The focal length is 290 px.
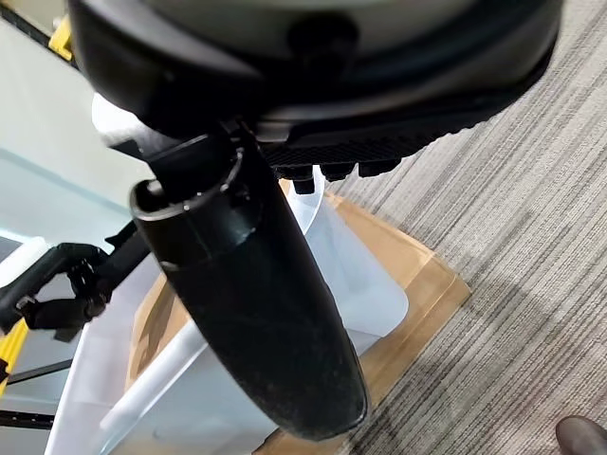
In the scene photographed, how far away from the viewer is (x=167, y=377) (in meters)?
0.29

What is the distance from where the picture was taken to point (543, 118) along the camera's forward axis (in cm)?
58.5

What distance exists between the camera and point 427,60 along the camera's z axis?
4.7 cm

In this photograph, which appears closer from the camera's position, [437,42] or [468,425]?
[437,42]

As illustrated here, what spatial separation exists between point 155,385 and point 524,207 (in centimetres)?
65.2

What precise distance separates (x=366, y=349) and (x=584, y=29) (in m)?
0.81

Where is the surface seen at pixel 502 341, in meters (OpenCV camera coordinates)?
(0.329, 0.175, 0.476)

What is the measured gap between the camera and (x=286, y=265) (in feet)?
0.22

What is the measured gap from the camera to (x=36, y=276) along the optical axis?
37.5 cm

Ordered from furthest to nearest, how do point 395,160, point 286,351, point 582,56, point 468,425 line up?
point 582,56
point 468,425
point 395,160
point 286,351

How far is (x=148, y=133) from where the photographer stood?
0.06 m

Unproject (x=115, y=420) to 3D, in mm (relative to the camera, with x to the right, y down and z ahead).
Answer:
(-202, 197, 305)

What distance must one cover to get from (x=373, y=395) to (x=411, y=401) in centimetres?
7.0

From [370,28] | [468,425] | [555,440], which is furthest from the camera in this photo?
[468,425]

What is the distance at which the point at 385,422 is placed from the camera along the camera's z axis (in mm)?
545

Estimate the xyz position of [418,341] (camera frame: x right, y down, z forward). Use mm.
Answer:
(216, 198, 539)

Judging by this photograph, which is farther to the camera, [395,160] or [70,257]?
[70,257]

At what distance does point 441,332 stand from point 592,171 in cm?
38.0

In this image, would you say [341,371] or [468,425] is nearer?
[341,371]

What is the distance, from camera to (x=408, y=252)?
1.558 feet

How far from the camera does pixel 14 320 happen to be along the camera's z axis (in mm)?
355

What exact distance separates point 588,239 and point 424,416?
39.9 centimetres

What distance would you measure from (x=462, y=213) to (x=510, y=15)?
0.66 m
